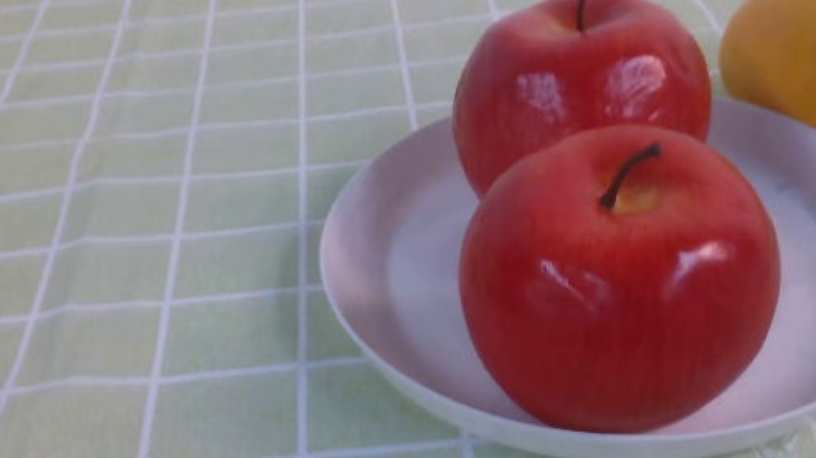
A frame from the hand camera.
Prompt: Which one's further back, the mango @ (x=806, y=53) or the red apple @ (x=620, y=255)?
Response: The farther one is the mango.

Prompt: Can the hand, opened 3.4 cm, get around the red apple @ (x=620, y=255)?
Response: No

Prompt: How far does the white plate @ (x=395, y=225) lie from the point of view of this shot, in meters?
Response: Its depth is about 0.356 m.

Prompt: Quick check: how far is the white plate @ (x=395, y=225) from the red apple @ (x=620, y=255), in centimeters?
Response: ~13.6 cm

